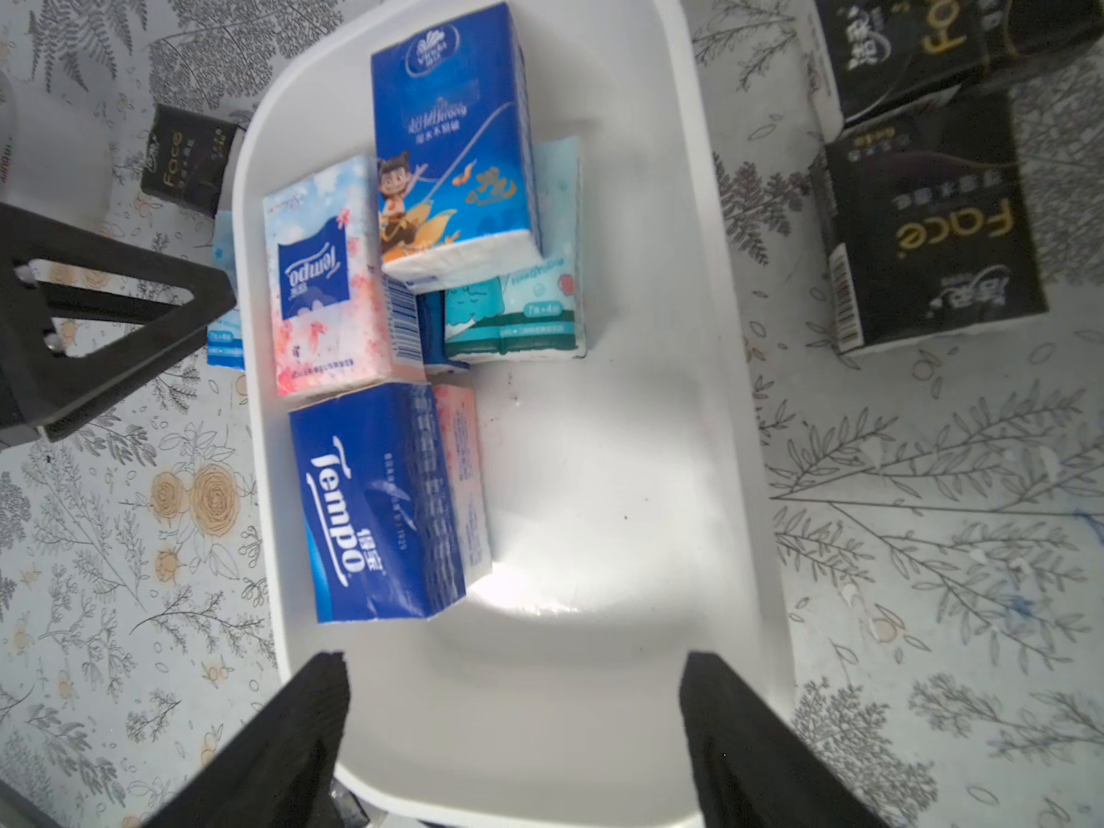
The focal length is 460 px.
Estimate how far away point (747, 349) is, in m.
0.17
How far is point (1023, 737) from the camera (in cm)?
14.4
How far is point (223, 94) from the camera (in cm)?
27.0
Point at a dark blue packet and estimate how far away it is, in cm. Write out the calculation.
Location: (381, 502)
Opposite edges: (303, 516), (453, 494)
Size in the image = sqrt((453 - 303)**2 + (516 - 494)**2) = 152 px
True size ~ 5.3 cm
Distance = focal length * true size / size in the image = 460 * 5.3 / 152 = 16.0 cm
